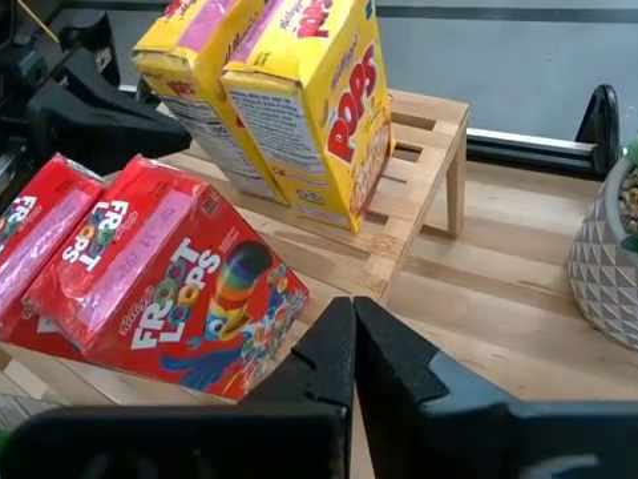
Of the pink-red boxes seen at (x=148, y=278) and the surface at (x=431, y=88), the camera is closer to the pink-red boxes seen at (x=148, y=278).
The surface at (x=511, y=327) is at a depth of 378 mm.
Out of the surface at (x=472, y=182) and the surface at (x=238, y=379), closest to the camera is the surface at (x=238, y=379).
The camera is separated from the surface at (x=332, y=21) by 177 mm.
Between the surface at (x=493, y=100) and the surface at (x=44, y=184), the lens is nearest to the surface at (x=44, y=184).
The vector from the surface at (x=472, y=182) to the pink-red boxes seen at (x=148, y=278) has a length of 381 mm.
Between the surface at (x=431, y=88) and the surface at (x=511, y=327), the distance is 1419 mm.
